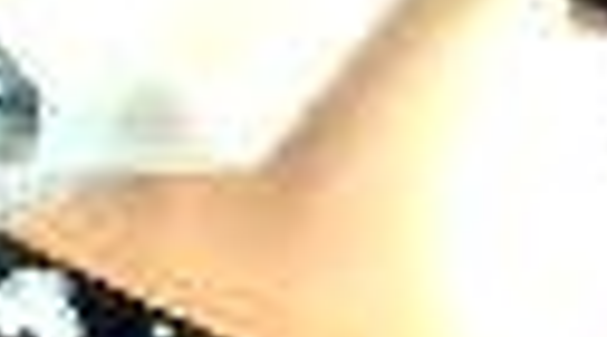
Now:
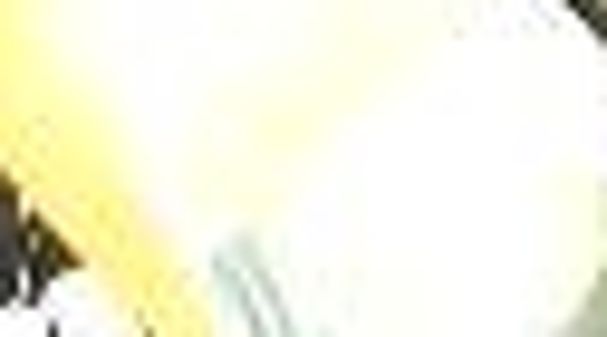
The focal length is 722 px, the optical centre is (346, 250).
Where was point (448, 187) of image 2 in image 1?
out of view
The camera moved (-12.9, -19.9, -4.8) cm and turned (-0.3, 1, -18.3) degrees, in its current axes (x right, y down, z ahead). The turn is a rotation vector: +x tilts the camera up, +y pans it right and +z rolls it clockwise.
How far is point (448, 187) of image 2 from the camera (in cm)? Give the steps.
Match in image 1: out of view, so can't triangulate
Depth by eye ≈ 46.9 cm
